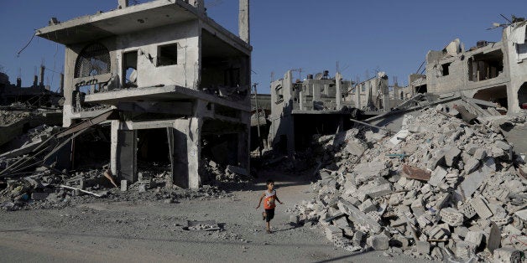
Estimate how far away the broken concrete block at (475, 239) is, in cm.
631.2
